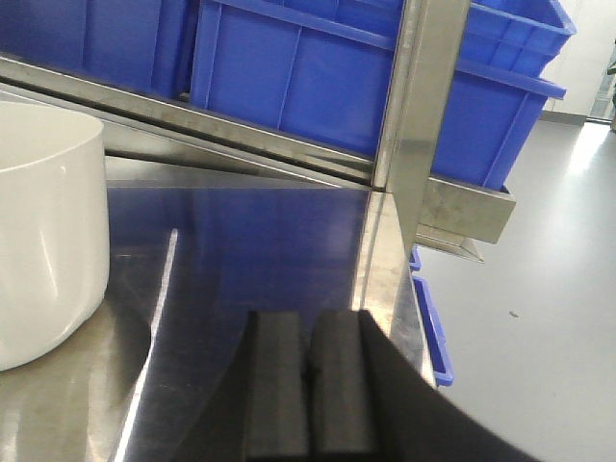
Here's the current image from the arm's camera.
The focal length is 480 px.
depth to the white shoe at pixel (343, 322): no white shoe in this image
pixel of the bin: (43, 231)
